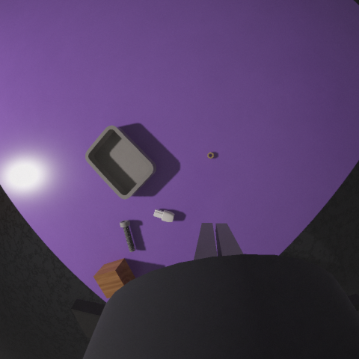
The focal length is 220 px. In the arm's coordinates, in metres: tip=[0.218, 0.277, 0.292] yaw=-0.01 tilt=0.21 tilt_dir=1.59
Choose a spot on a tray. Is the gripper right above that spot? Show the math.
Tray: at (120, 162)
Spot straight below the gripper: (205, 182)
Error right in the picture ~ -0.149 m
Error up in the picture ~ 0.036 m
Picture right, in the arm's axes = (cos(yaw), sin(yaw)) = (cos(-0.01), sin(-0.01)) = (1.000, -0.010)
Picture up, in the arm's axes = (-sin(yaw), cos(yaw)) = (0.010, 1.000)
Move = error right * picture right + error up * picture up = -0.149 * (1.000, -0.010) + 0.036 * (0.010, 1.000) = (-0.149, 0.037) m
New position = tip + move = (0.218, 0.277) + (-0.149, 0.037) = (0.069, 0.314) m
Length of the move = sqrt((-0.149)**2 + 0.037**2) = 0.154 m
Lined up (within 0.02 m)? 0.154 >= 0.02, so no
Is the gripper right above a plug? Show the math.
Plug: at (165, 215)
Spot straight below the gripper: (205, 182)
Error right in the picture ~ -0.067 m
Error up in the picture ~ -0.056 m
Picture right, in the arm's axes = (cos(yaw), sin(yaw)) = (cos(-0.01), sin(-0.01)) = (1.000, -0.010)
Picture up, in the arm's axes = (-sin(yaw), cos(yaw)) = (0.010, 1.000)
Move = error right * picture right + error up * picture up = -0.067 * (1.000, -0.010) + (-0.056) * (0.010, 1.000) = (-0.068, -0.055) m
New position = tip + move = (0.218, 0.277) + (-0.068, -0.055) = (0.150, 0.222) m
Length of the move = sqrt((-0.068)**2 + (-0.055)**2) = 0.087 m
Lined up (within 0.02 m)? 0.087 >= 0.02, so no
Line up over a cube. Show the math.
Cube: at (114, 277)
Spot straight below the gripper: (205, 182)
Error right in the picture ~ -0.157 m
Error up in the picture ~ -0.164 m
Picture right, in the arm's axes = (cos(yaw), sin(yaw)) = (cos(-0.01), sin(-0.01)) = (1.000, -0.010)
Picture up, in the arm's axes = (-sin(yaw), cos(yaw)) = (0.010, 1.000)
Move = error right * picture right + error up * picture up = -0.157 * (1.000, -0.010) + (-0.164) * (0.010, 1.000) = (-0.159, -0.162) m
New position = tip + move = (0.218, 0.277) + (-0.159, -0.162) = (0.059, 0.115) m
Length of the move = sqrt((-0.159)**2 + (-0.162)**2) = 0.227 m
Lined up before moving (within 0.02 m)? 0.227 >= 0.02, so no
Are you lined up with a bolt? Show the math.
Bolt: at (128, 234)
Spot straight below the gripper: (205, 182)
Error right in the picture ~ -0.136 m
Error up in the picture ~ -0.093 m
Picture right, in the arm's axes = (cos(yaw), sin(yaw)) = (cos(-0.01), sin(-0.01)) = (1.000, -0.010)
Picture up, in the arm's axes = (-sin(yaw), cos(yaw)) = (0.010, 1.000)
Move = error right * picture right + error up * picture up = -0.136 * (1.000, -0.010) + (-0.093) * (0.010, 1.000) = (-0.137, -0.092) m
New position = tip + move = (0.218, 0.277) + (-0.137, -0.092) = (0.081, 0.185) m
Length of the move = sqrt((-0.137)**2 + (-0.092)**2) = 0.165 m
Lined up (within 0.02 m)? 0.165 >= 0.02, so no
